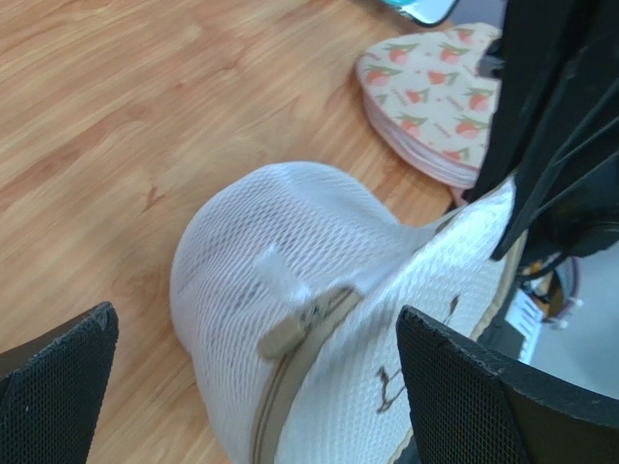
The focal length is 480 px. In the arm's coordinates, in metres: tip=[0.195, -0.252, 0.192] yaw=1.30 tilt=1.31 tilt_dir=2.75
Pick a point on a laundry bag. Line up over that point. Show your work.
Laundry bag: pixel (295, 428)
Spot straight below the gripper: (139, 394)
Gap right in the picture ≈ 0.019 m
Gap up in the picture ≈ -0.031 m
Picture right, in the arm's axes = (cos(yaw), sin(yaw)) = (cos(1.30), sin(1.30)) = (0.267, 0.964)
Picture up, in the arm's axes = (-sin(yaw), cos(yaw)) = (-0.964, 0.267)
Move = gap right × picture right + gap up × picture up = 0.019 × (0.267, 0.964) + (-0.031) × (-0.964, 0.267) = (0.035, 0.010) m
Target = tip + move = (0.195, -0.252) + (0.035, 0.010) = (0.230, -0.242) m
Length of the move = √(0.035² + 0.010²) = 0.036 m
Lined up before the move (within 0.02 m)? 0.036 ≥ 0.02, so no
